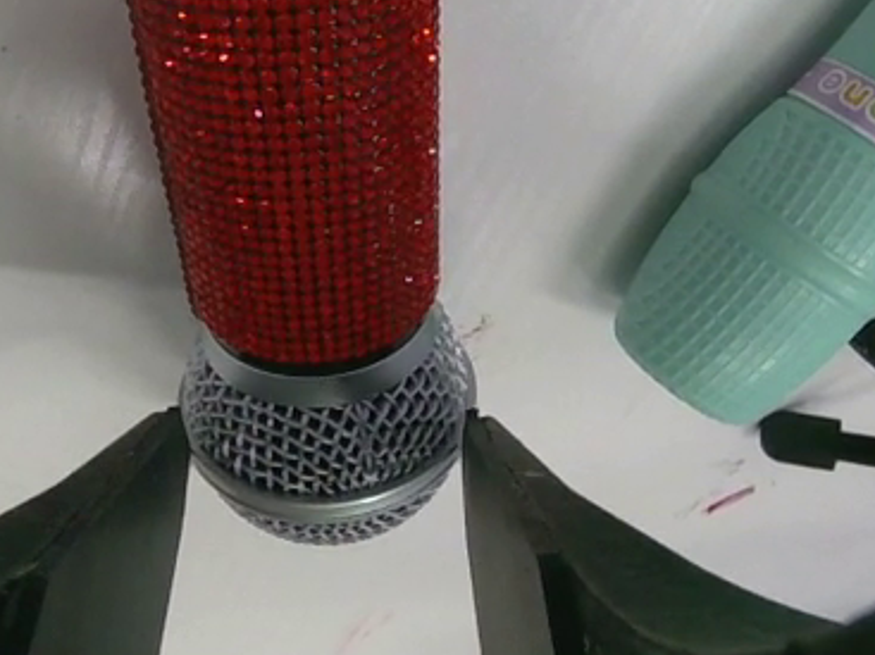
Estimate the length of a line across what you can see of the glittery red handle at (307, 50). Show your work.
Real size ≈ 3.6 cm
Endpoints: (139, 50), (435, 50)
Apparent size = 435 - 139 = 296 px
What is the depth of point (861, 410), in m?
0.30
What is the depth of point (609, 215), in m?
0.20
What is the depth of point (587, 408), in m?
0.24
